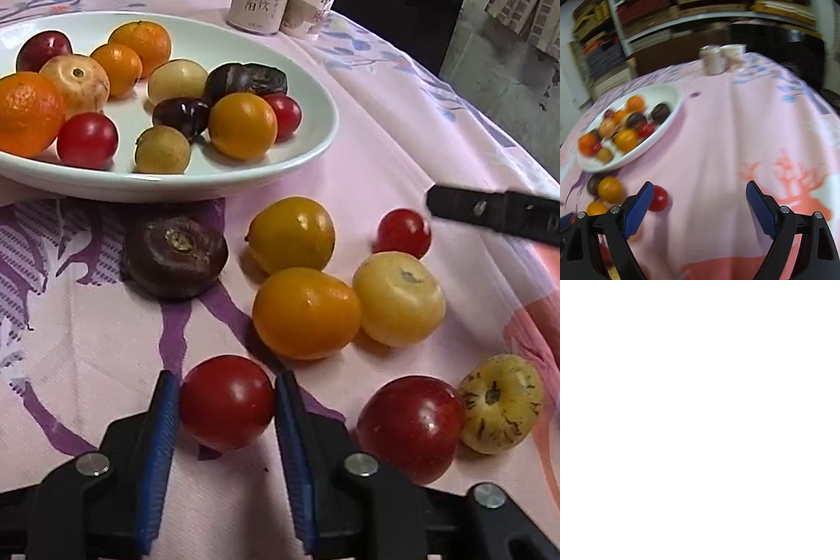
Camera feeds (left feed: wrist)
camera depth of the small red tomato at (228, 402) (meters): 0.113
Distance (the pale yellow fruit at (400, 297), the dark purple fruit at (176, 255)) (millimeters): 89
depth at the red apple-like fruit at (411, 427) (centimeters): 11.8
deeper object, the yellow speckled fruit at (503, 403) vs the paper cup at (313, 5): paper cup
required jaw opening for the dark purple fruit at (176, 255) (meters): 0.041
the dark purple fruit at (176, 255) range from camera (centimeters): 16.4
